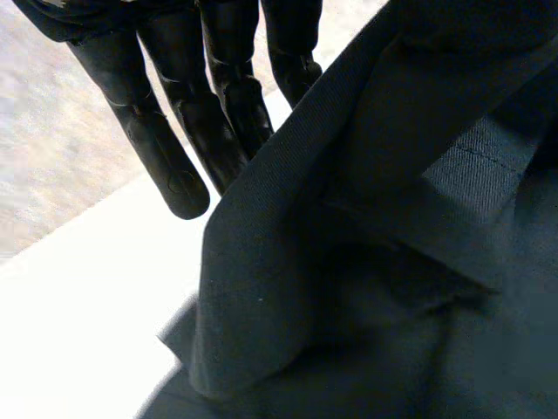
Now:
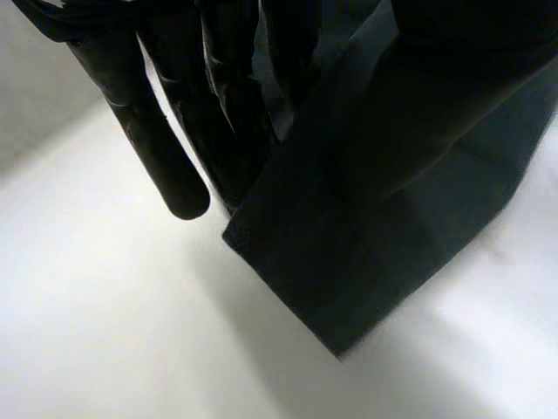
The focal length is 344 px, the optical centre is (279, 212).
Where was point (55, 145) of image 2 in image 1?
[104, 199]
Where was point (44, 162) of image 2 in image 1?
[92, 216]
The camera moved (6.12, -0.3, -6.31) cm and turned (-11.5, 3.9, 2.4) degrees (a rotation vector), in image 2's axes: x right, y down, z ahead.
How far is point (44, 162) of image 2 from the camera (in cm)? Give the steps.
Match in image 1: (92, 216)
Lens distortion: small
Corrected for the turn = (92, 216) rotated by (11.5, -3.9, -2.4) degrees = (56, 154)
Disparity in x = 56 - 44 = 12 px
Pixels from centre = 56 - 279 = -223 px
Depth = (focal length * move right - pixels from centre * move ahead) / disparity = (344 * 6.12 - (-223) * (-6.31)) / 12 = (2105.28 - 1407.13) / 12 = 698.15 / 12 = 58.2 cm
